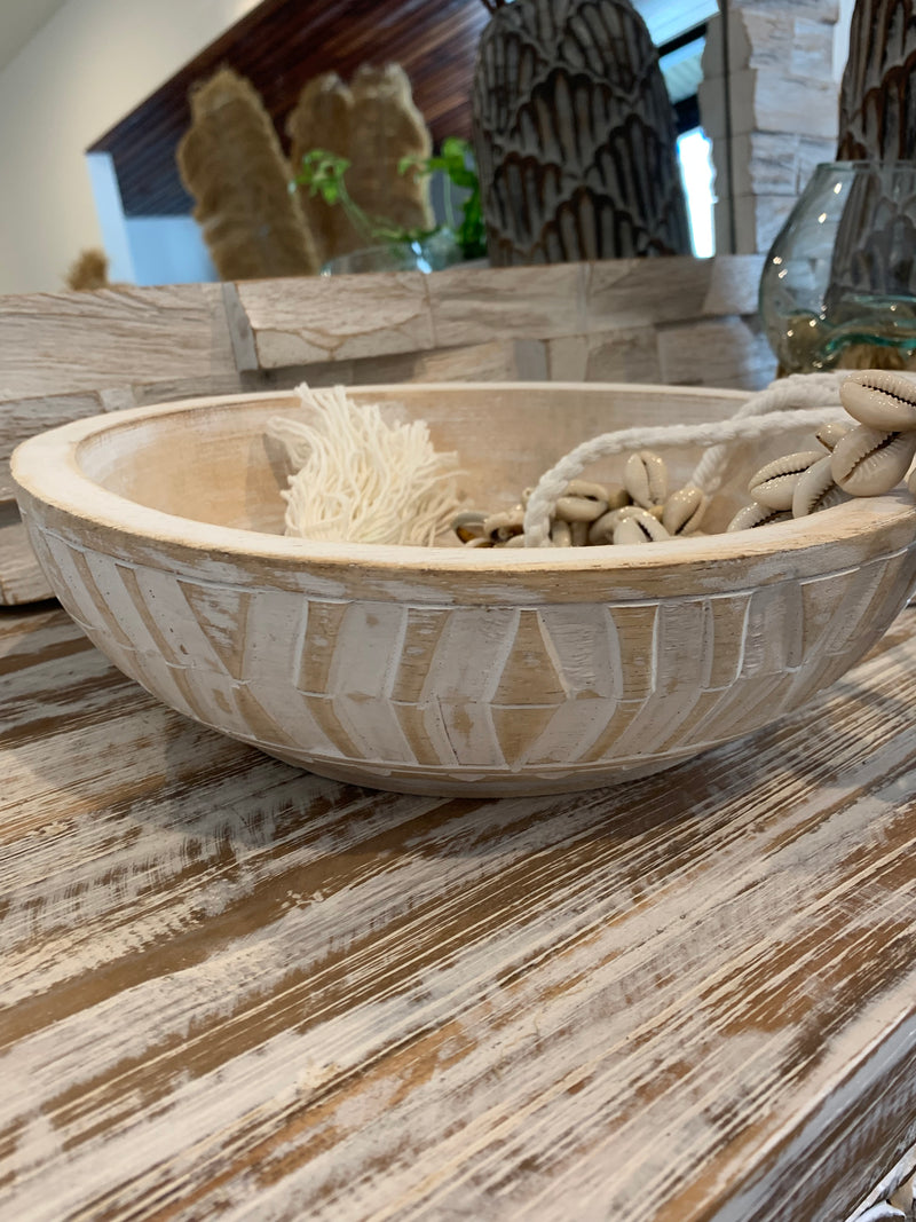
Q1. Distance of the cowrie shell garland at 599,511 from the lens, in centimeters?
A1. 43.4 centimeters

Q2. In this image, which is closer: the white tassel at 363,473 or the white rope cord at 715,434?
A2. the white rope cord

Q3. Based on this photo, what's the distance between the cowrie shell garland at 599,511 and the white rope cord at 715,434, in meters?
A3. 0.072 meters

